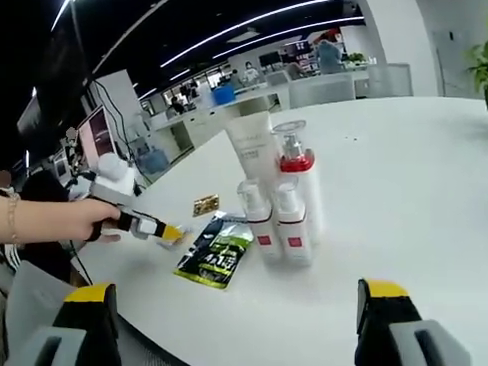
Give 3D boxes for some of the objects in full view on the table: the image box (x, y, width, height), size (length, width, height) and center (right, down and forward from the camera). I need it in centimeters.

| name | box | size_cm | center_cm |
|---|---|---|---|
| white red pump bottle | [275, 177, 38, 89] | [3.3, 2.7, 11.8] | [5.8, 5.7, 22.8] |

